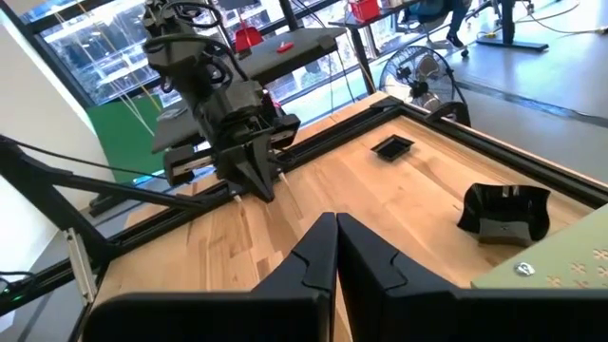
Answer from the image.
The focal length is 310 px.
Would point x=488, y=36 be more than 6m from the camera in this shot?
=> No
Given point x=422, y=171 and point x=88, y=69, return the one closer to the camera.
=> Point x=422, y=171
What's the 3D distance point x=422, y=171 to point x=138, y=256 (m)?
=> About 0.58m
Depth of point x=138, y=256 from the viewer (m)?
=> About 0.63m
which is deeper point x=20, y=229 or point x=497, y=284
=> Point x=20, y=229
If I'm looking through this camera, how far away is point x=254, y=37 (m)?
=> About 2.59m
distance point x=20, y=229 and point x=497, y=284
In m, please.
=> About 3.60m
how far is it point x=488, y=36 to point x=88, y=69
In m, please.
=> About 4.20m
